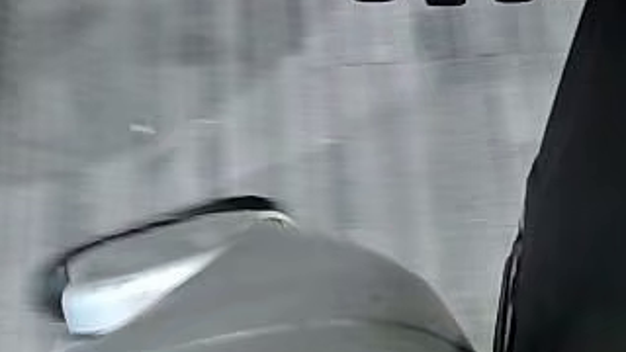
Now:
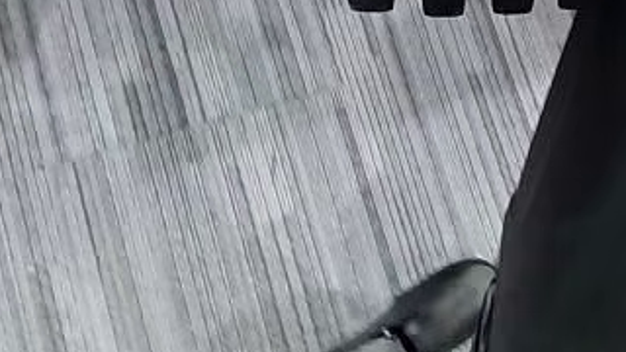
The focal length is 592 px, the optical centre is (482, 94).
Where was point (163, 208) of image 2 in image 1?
[459, 107]
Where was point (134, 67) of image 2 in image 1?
out of view
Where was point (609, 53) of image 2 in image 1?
on the gripper
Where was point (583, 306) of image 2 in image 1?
on the gripper
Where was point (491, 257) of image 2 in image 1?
out of view
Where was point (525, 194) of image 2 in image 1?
on the gripper
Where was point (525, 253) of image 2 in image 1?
on the gripper
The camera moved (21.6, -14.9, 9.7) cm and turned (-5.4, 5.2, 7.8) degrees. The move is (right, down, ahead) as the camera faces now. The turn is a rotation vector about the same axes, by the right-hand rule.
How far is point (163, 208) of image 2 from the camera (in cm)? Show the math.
In image 1: (459, 107)
Lens distortion: small
Corrected for the turn = (459, 107) rotated by (5.4, -5.2, -7.8) degrees = (403, 58)
Shift in x = 403 - 163 = 240 px
Pixels from centre = 403 - 482 = -79 px
Depth = (focal length * move right - pixels from centre * move ahead) / shift = (592 * 21.6 - (-79) * 9.7) / 240 = (12787.2 - (-766.3)) / 240 = 13553.5 / 240 = 56.5 cm
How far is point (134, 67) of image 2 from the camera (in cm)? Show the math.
In image 1: out of view, so can't triangulate
Estimated depth ≈ 59.2 cm
